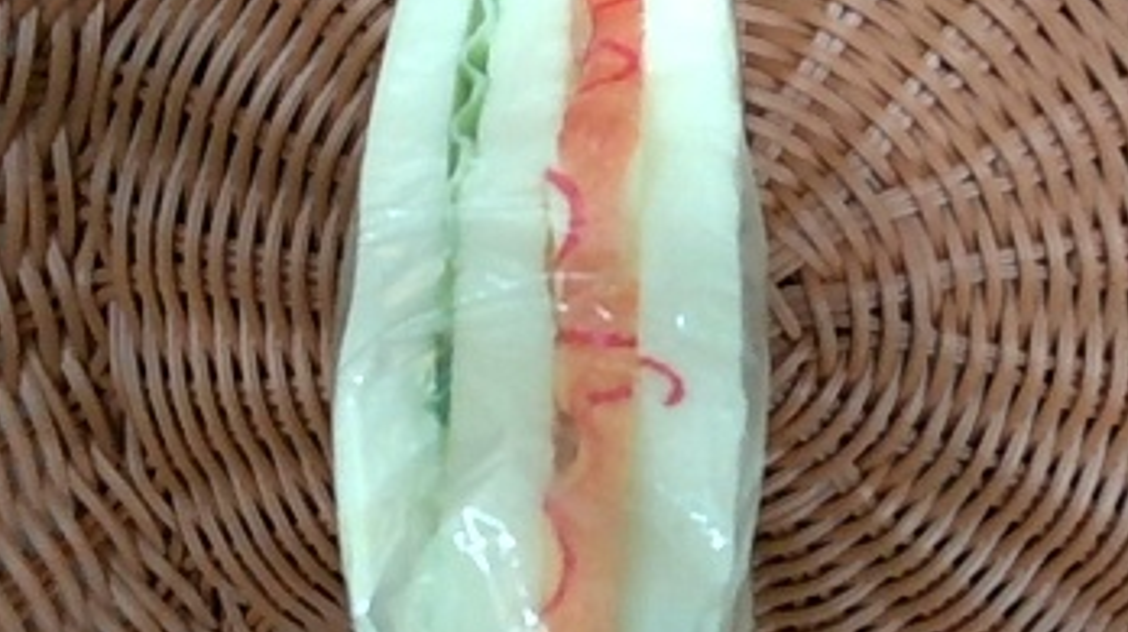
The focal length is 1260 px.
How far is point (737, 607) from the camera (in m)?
0.14
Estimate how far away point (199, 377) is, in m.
0.23
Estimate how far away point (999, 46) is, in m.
0.21
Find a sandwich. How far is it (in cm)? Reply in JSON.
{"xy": [549, 358], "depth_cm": 14.4}
